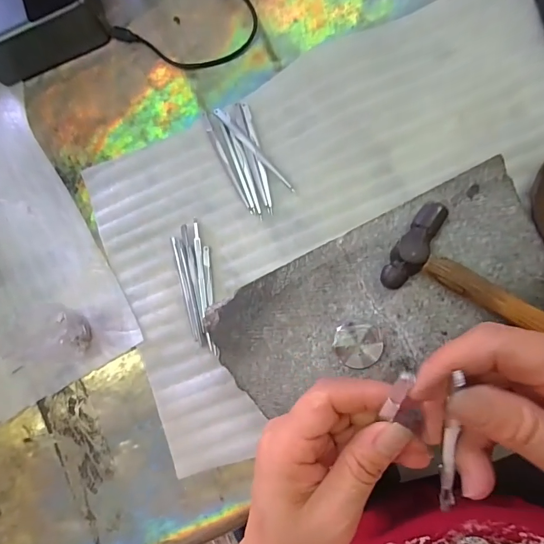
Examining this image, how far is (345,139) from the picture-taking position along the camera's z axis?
0.35 metres

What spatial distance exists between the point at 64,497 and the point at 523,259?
459 millimetres

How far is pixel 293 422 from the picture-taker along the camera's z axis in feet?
0.58

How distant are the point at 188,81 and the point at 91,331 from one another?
26.5cm

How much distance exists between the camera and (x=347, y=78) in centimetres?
36.0

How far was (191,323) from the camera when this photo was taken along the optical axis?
1.141ft

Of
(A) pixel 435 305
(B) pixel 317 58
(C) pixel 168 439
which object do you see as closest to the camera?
(A) pixel 435 305

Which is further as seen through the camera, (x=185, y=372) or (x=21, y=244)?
(x=21, y=244)

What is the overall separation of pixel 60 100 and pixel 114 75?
64mm

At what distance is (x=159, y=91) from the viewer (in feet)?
1.27

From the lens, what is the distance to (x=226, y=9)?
39.0 cm

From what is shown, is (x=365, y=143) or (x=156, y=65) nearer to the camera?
(x=365, y=143)

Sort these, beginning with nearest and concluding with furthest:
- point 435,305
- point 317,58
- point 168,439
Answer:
point 435,305, point 168,439, point 317,58

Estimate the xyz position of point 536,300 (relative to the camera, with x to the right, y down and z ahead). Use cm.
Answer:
(18.5, 2.3, 27.5)

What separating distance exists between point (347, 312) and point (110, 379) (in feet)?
0.78

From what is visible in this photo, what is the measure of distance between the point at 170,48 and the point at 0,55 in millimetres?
171

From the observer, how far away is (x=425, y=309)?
11.00 inches

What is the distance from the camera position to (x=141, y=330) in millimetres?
352

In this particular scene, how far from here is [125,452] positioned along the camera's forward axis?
1.112ft

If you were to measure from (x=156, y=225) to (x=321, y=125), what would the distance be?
180 millimetres

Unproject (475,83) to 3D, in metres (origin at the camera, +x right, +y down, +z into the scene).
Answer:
(0.176, -0.160, 0.360)

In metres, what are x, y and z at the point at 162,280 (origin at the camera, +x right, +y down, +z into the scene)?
(-0.109, 0.011, 0.358)

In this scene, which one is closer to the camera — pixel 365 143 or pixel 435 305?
pixel 435 305
